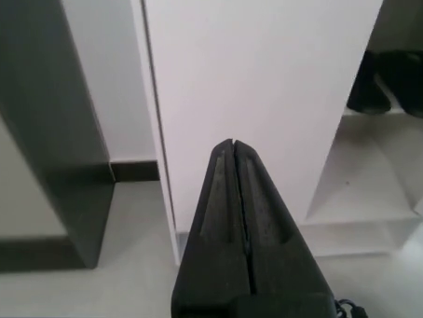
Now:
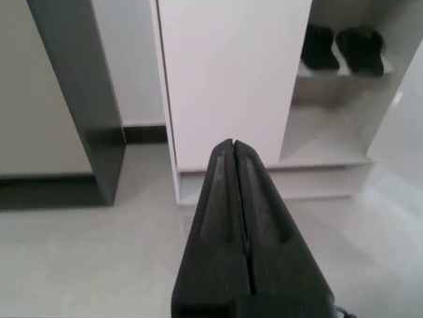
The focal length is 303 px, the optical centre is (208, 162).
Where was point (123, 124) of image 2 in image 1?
[110, 160]
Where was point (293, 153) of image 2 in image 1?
[323, 205]
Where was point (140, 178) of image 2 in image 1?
[131, 228]
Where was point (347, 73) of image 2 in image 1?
[399, 111]
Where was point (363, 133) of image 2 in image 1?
[409, 180]
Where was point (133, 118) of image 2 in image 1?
[123, 154]
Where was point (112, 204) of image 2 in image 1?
[95, 265]
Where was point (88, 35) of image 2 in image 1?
[62, 60]
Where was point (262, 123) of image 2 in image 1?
[288, 178]
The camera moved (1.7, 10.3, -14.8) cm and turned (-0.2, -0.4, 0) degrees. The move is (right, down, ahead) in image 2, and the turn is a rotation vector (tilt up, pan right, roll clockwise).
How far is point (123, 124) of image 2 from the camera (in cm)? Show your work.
Match in image 1: (110, 160)
Lens distortion: small
With the camera's turn undone = (110, 160) rotated by (0.2, 0.4, 0) degrees = (112, 159)
Disparity in y = 159 - 124 = 35 px
Pixels from centre = 159 - 162 = -3 px
Depth = (focal length · move down - pixels from centre · move ahead) / disparity = (303 · 10.3 - (-3) · (-14.8)) / 35 = (3120.9 - 44.4) / 35 = 3076.5 / 35 = 87.9 cm
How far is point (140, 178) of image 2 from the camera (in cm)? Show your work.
Match in image 1: (131, 228)
Lens distortion: small
With the camera's turn undone = (131, 228) rotated by (0.2, 0.4, 0) degrees = (133, 227)
Disparity in y = 227 - 178 = 49 px
Pixels from centre = 227 - 162 = 65 px
Depth = (focal length · move down - pixels from centre · move ahead) / disparity = (303 · 10.3 - 65 · (-14.8)) / 49 = (3120.9 - (-962)) / 49 = 4082.9 / 49 = 83.3 cm
